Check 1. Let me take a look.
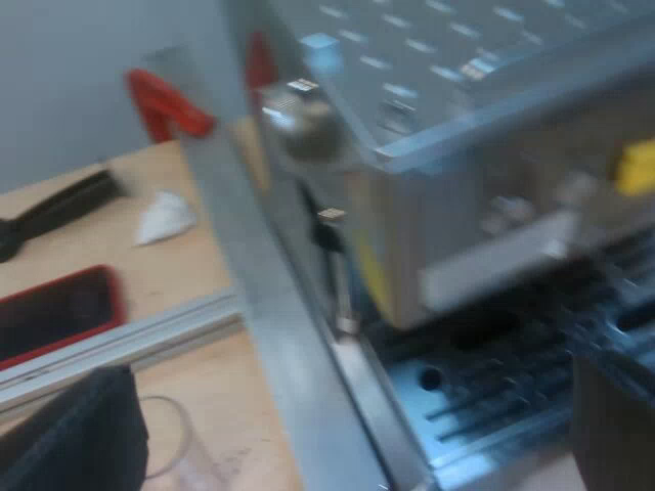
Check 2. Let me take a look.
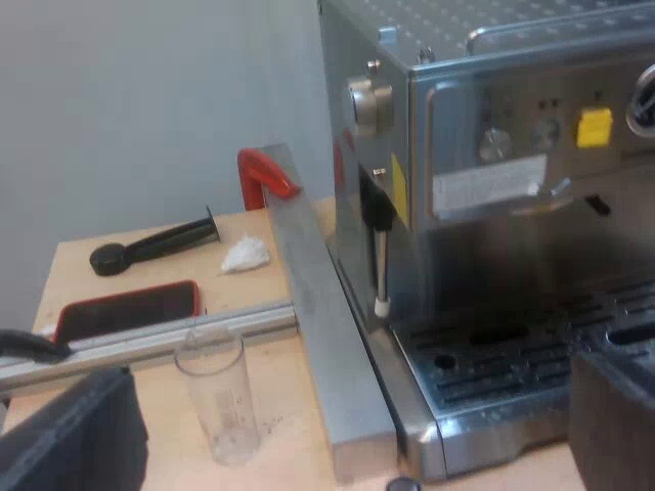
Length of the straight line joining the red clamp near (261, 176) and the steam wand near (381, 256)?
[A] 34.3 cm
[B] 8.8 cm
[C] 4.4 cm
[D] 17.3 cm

[A]

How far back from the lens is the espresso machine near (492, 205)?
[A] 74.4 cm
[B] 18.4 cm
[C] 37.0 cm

[C]

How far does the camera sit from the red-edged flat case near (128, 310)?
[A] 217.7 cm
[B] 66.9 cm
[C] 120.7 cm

[B]

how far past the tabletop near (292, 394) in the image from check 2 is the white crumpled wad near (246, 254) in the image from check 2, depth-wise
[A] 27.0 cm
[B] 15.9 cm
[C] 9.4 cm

[B]

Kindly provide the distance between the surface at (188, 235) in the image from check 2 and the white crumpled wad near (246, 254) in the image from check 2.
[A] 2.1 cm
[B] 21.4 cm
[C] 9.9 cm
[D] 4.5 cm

[C]

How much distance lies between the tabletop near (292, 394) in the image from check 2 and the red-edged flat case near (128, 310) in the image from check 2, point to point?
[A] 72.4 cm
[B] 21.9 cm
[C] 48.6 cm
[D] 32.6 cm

[B]

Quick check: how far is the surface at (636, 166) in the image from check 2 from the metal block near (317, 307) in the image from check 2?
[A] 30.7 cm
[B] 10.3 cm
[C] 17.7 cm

[A]

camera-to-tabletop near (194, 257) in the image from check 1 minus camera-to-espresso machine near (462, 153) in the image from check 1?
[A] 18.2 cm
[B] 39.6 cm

[B]

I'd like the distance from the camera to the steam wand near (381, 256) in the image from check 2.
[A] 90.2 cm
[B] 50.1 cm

[B]

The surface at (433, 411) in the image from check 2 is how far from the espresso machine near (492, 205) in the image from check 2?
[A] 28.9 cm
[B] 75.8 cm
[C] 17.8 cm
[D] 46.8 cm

[C]

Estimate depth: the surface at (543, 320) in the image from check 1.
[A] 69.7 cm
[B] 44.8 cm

[B]

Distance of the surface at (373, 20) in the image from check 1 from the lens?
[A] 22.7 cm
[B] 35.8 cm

[A]

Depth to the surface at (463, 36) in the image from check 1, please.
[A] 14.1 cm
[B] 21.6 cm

[B]

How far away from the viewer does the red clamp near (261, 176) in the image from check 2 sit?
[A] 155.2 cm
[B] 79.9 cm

[B]

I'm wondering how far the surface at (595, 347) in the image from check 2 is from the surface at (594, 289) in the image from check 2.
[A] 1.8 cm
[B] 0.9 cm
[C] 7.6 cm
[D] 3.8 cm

[C]

